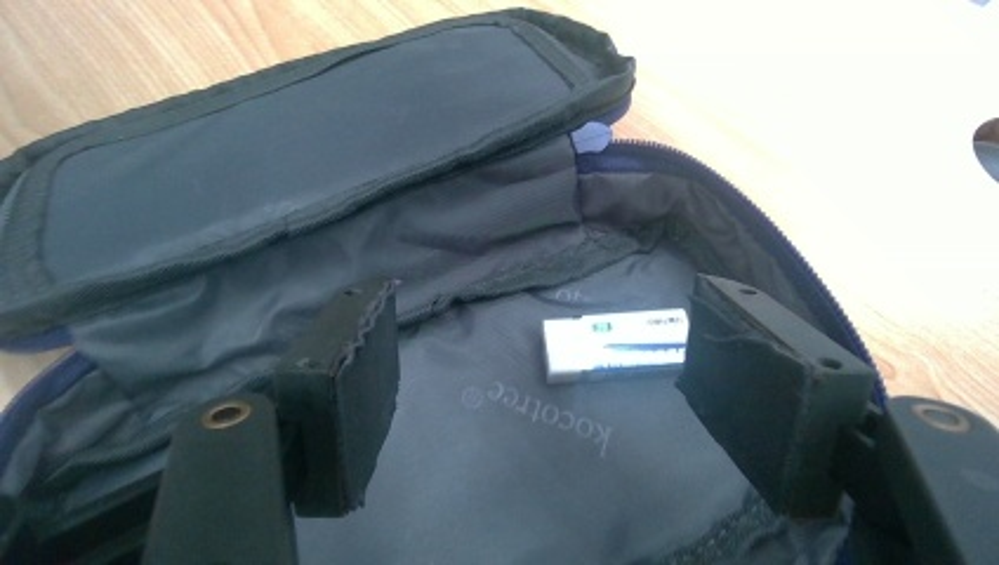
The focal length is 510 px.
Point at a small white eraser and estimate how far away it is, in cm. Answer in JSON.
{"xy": [601, 347], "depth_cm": 14.8}
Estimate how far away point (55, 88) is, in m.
0.217
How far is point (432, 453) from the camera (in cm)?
14.4
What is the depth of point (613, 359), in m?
0.146
